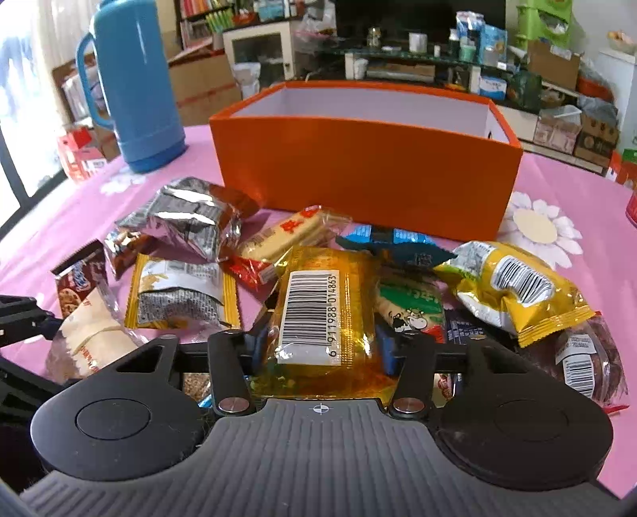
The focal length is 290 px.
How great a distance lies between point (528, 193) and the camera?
306 mm

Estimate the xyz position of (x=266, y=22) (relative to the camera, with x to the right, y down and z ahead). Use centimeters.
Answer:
(-34.7, -135.1, 136.5)

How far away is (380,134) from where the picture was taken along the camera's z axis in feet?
0.702

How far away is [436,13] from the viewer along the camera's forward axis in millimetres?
1180

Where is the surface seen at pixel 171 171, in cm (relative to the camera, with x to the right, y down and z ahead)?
(-25.9, -13.0, 44.1)

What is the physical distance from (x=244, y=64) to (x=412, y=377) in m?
1.964

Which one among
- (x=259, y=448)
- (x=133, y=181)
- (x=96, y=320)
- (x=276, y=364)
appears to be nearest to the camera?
(x=259, y=448)

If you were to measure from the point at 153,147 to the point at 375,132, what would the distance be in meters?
0.418

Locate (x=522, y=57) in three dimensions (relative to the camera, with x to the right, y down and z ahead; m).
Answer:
(1.137, -1.103, 1.152)

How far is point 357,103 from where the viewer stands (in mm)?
354

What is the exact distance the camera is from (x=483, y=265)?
16.2 cm

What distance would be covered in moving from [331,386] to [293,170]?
20.8 centimetres

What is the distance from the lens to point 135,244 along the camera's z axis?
24.2 cm

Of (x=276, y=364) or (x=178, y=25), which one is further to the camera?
(x=178, y=25)

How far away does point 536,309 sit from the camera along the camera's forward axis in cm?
11.9

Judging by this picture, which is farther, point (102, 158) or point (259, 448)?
point (102, 158)

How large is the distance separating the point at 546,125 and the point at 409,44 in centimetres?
82.8

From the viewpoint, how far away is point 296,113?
1.289 ft

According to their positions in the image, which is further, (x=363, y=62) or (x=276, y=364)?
(x=363, y=62)

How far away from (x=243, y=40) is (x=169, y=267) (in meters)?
1.930

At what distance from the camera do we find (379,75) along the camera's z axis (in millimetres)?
1375

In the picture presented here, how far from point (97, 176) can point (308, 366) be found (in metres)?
0.630

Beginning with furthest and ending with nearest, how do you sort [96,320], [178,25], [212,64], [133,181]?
1. [178,25]
2. [212,64]
3. [133,181]
4. [96,320]
